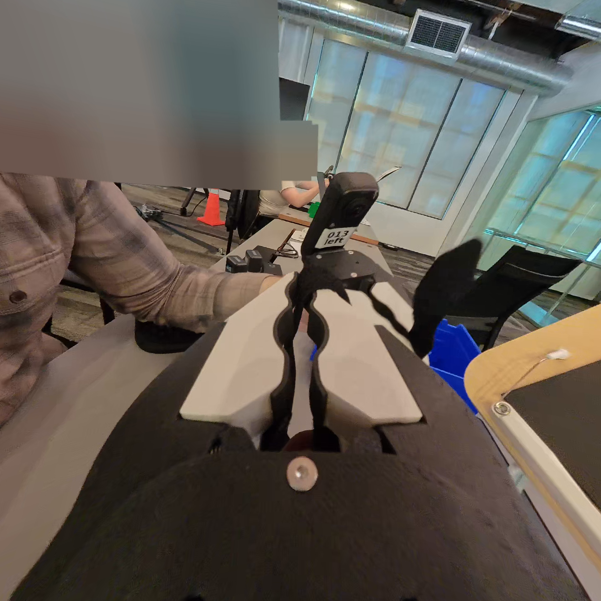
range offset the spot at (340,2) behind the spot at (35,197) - 2.89 m
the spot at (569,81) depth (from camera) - 3.23 m
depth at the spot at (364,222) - 2.32 m
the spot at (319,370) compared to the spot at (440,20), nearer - the spot at (319,370)
